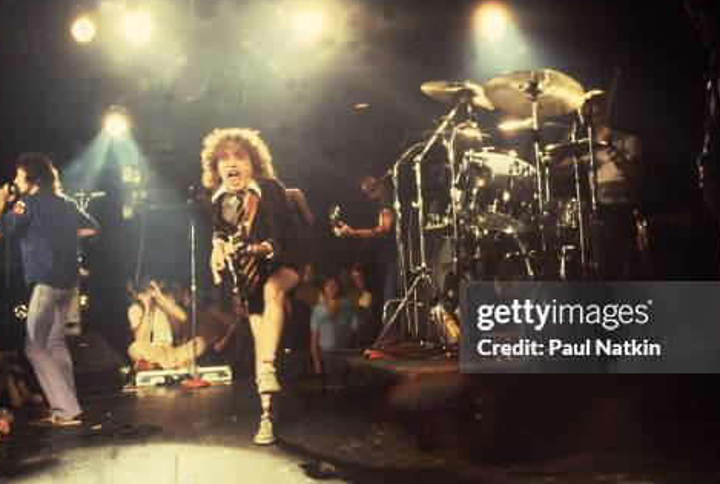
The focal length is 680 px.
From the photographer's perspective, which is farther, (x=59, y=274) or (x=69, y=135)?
(x=69, y=135)

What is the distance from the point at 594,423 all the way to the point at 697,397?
0.76 m

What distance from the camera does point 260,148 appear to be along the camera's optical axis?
14.7ft

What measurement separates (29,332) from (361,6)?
14.4ft

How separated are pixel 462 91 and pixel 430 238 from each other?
1.66 meters

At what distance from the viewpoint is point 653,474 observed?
2576 mm

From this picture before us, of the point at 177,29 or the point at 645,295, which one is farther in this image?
the point at 177,29

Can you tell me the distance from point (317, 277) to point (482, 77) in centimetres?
397

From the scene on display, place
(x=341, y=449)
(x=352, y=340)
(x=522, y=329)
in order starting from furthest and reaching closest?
1. (x=352, y=340)
2. (x=522, y=329)
3. (x=341, y=449)

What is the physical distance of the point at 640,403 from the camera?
3.88 meters

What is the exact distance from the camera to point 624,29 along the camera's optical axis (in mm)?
6366

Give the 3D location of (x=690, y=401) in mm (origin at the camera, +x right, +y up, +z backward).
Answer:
(1916, -926, -3920)

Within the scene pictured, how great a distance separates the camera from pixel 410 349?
4587 millimetres

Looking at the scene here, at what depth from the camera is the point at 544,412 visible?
3.85 meters

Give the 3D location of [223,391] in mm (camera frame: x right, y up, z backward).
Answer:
(-1365, -1488, -6860)

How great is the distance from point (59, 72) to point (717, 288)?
7.23m

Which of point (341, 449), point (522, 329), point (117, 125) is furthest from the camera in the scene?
point (117, 125)

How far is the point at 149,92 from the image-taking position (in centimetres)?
889

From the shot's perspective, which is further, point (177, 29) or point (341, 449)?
point (177, 29)

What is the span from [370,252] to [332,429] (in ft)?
20.8

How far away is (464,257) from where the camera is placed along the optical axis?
17.3 feet

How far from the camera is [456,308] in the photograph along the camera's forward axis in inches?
207

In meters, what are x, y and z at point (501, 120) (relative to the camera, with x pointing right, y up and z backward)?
(1.76, 1.51, -8.34)
